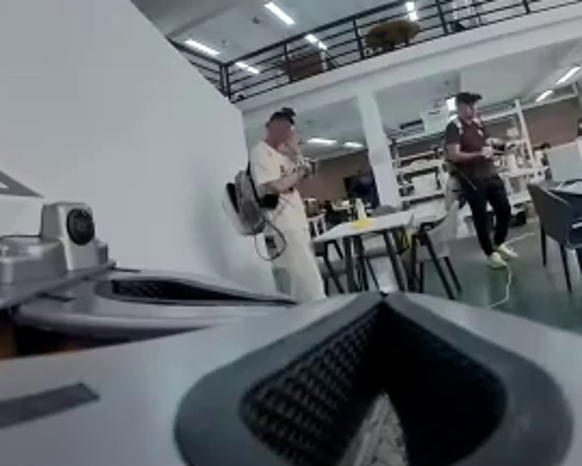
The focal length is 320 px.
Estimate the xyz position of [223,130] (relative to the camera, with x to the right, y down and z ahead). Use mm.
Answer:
(-615, -855, 2815)

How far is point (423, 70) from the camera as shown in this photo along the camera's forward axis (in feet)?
11.527

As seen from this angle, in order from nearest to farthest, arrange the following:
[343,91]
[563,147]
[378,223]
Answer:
[563,147] < [378,223] < [343,91]

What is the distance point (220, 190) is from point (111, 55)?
50.72 inches

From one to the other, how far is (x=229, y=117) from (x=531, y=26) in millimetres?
3712

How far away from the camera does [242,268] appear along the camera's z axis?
2.824 m

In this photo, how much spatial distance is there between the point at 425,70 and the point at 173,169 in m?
3.190

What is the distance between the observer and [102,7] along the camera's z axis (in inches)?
67.12

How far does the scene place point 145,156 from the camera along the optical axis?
2.066m

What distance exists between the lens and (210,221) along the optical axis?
2562mm

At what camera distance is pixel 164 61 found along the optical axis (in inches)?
87.41

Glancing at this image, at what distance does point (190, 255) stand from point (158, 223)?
13.19 inches

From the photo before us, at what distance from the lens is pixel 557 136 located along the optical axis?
4.826 meters

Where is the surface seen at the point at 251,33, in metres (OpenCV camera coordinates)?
(-1.084, -4.231, 6.409)

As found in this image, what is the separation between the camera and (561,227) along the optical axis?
1427 mm

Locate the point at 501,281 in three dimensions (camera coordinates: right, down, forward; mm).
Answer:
(1640, 485, 2357)

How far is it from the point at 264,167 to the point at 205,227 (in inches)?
28.42

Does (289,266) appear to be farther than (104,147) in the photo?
Yes

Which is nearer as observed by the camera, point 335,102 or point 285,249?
point 285,249

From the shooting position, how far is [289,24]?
6.245m

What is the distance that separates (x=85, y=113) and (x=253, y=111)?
346.7 cm

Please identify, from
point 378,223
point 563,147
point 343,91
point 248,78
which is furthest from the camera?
point 248,78
